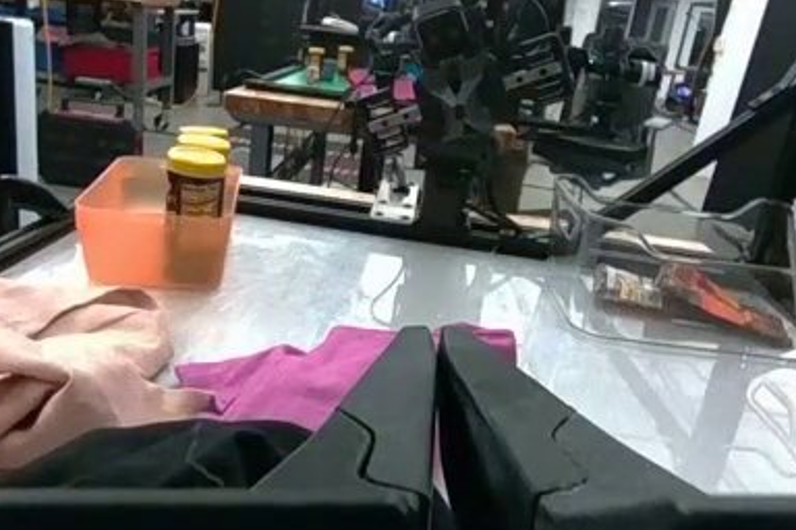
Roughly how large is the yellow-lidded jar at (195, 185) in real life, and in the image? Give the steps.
True size ≈ 5.6 cm
Edges: (194, 216), (197, 148)
Size in the image = √((197 − 194)² + (216 − 148)²) = 68 px
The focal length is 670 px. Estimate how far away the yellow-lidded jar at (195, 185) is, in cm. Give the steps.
Depth = focal length × true size / size in the image = 670 × 5.6 / 68 = 55.2 cm
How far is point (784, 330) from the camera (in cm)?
62.6
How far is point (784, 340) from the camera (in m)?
0.62
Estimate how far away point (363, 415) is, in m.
0.07
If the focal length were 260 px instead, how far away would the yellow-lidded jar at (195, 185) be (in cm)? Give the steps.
Depth = focal length × true size / size in the image = 260 × 5.6 / 68 = 21.4 cm
